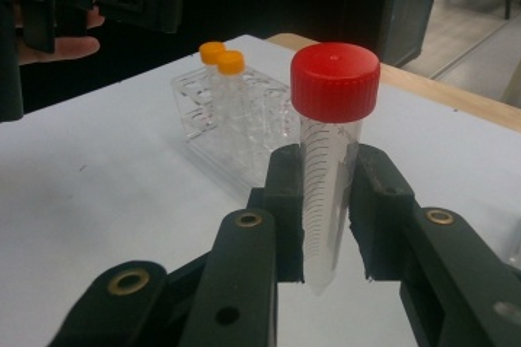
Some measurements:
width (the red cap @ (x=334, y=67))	1.8 cm
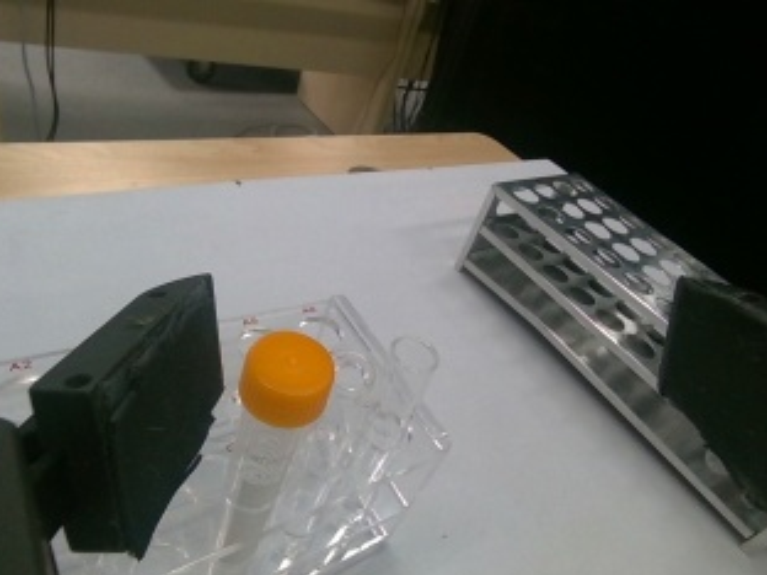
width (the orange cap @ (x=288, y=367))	2.0 cm
